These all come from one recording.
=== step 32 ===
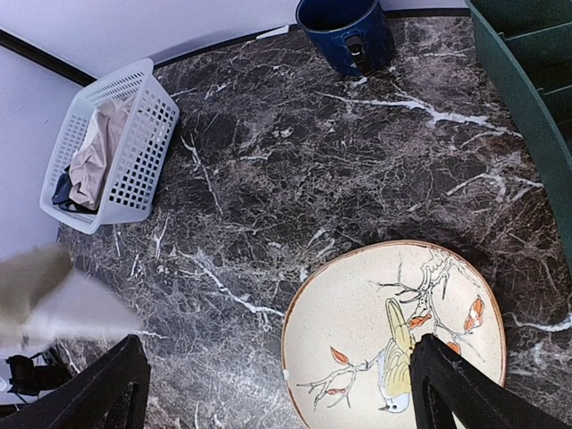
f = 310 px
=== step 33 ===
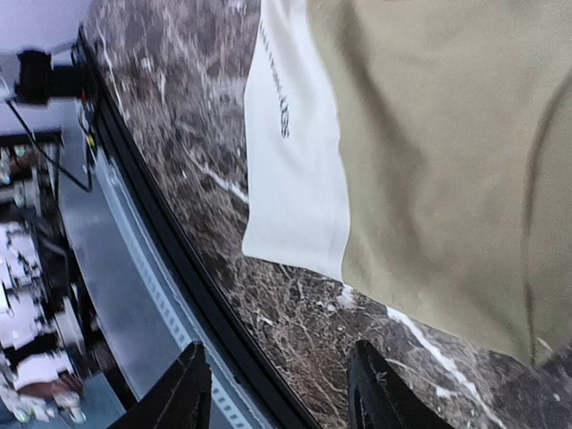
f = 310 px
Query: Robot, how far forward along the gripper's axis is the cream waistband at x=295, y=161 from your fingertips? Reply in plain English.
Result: 9.6 centimeters from the fingertips.
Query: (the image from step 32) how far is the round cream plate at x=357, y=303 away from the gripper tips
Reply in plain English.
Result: roughly 18.1 centimeters
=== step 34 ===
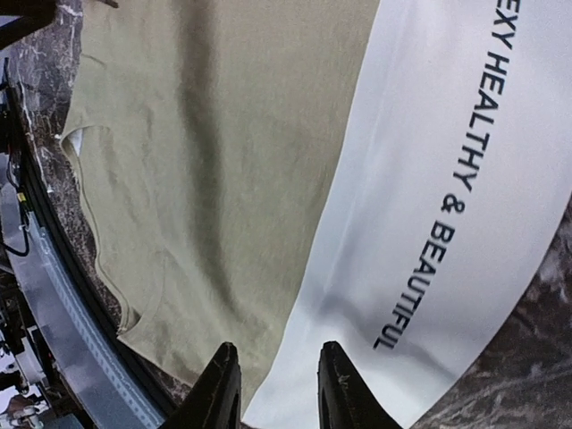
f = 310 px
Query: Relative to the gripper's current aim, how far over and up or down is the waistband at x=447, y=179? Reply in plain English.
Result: Jog 4.9 centimeters to the right and 6.2 centimeters up.
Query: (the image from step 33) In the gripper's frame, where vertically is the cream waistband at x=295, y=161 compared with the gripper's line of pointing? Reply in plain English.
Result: Around 4.3 centimeters up, I think.
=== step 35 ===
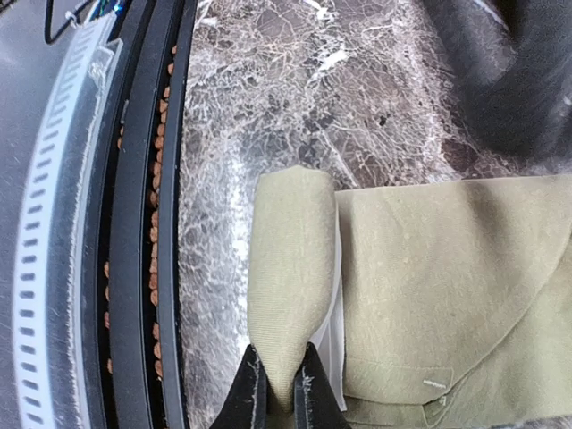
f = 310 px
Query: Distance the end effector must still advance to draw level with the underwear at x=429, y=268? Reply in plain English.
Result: About 2.1 centimeters along the axis.
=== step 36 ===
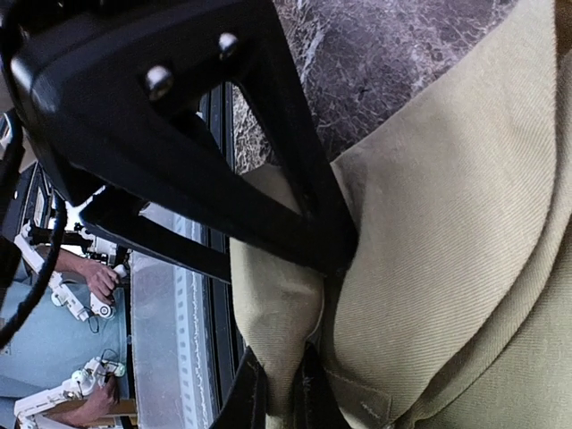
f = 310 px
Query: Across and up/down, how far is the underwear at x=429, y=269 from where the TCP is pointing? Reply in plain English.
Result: The offset is 3.3 centimeters to the right and 5.0 centimeters up.
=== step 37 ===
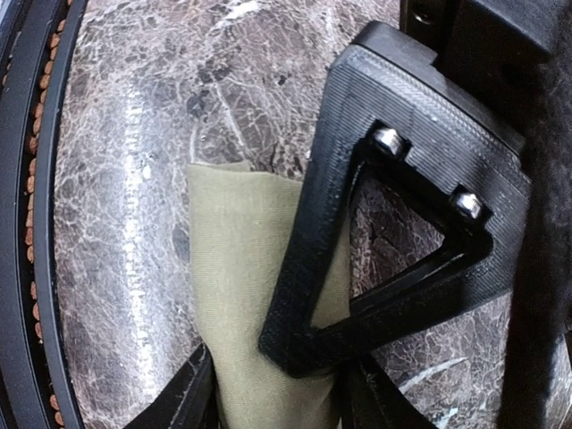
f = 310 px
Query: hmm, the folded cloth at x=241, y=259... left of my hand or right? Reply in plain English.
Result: Left, judging by the image.
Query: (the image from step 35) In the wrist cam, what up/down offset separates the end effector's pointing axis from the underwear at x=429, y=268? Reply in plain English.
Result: That's 2.5 centimeters up, gripper frame.
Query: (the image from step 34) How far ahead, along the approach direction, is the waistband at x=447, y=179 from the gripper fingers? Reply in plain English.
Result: About 1.5 centimeters along the axis.
